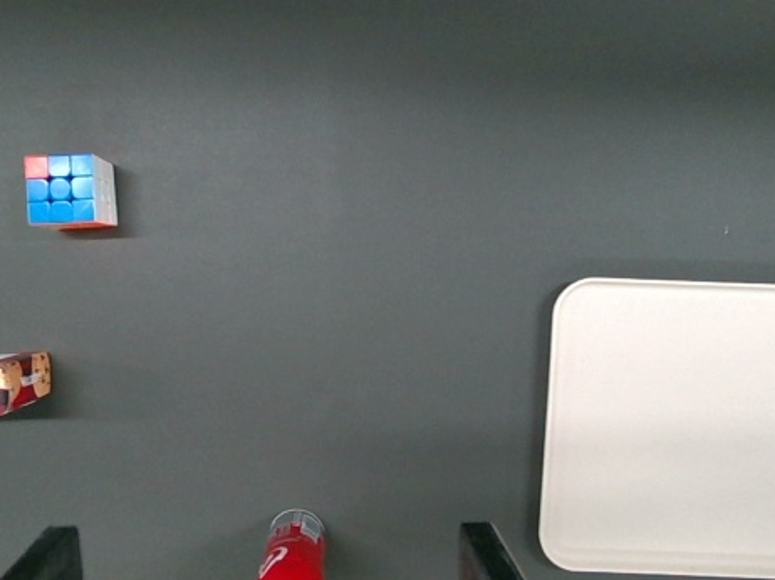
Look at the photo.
### What's the grasp width for the colour cube at (67, 185), in millimetres?
71 millimetres

### Between the small red bottle at (292, 569) and the colour cube at (67, 185), what's the distance, in millimetres?
346 millimetres

